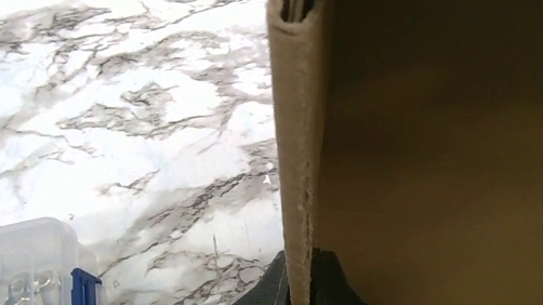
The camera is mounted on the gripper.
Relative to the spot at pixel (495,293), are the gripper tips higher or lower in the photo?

higher

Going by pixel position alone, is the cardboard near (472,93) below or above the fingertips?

above

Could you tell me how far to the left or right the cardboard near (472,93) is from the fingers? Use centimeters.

right by 4.8 centimetres

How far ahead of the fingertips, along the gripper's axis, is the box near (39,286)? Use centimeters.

about 2.4 centimetres

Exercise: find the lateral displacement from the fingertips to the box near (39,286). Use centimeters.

left by 13.8 centimetres

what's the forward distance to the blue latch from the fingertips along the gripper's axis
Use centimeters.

about 1.1 centimetres

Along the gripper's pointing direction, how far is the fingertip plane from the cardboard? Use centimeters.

about 2.1 centimetres

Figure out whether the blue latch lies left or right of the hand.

left

